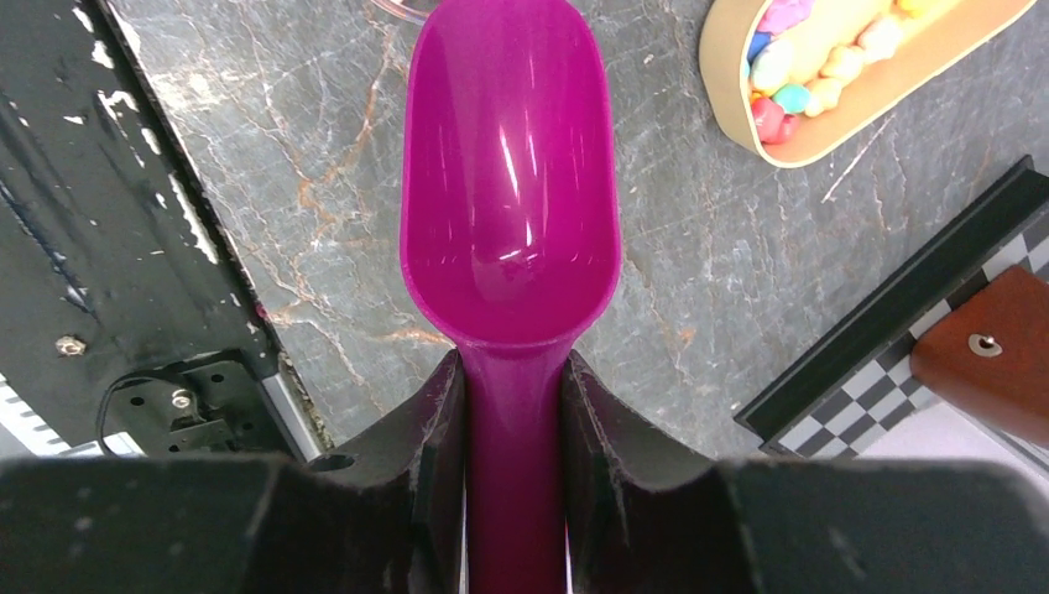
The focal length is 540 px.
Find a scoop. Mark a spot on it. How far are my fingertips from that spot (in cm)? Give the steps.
Where the fingertips would meet: at (516, 359), depth ~ 15.0 cm
Scoop: at (511, 256), depth ~ 15.5 cm
Forward = object depth - fingertip depth = 15.5 - 15.0 = 0.5 cm
Right of the fingertips ~ -0.1 cm
Down from the fingertips ~ -2.9 cm
Total distance = sqrt(forward**2 + right**2 + down**2) = sqrt(0.5**2 + (-0.1)**2 + (-2.9)**2) = 2.9 cm
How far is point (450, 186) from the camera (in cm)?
15.4
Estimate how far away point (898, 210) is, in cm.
40.8
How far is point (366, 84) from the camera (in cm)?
23.8
